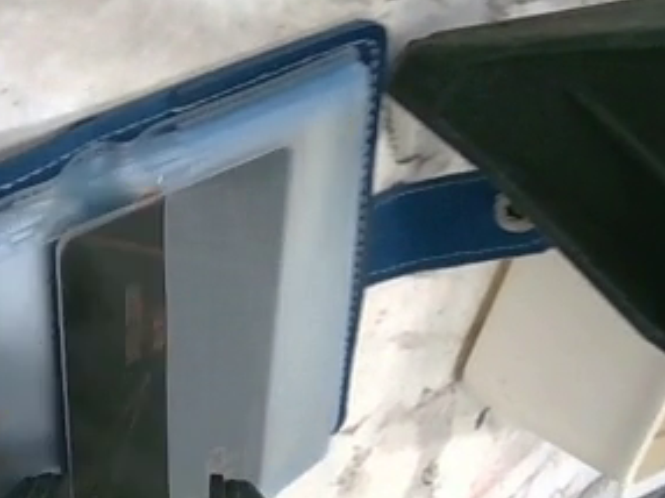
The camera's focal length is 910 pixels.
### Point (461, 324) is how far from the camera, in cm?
It's 29.1 centimetres away.

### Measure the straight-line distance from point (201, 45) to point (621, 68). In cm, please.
About 7.8 centimetres, straight-line.

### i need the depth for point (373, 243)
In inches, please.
8.7 inches, roughly.

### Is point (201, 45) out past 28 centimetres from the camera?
No

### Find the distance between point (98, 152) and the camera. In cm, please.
It's about 14.1 centimetres away.

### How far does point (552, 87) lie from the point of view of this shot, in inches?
7.4 inches, roughly.

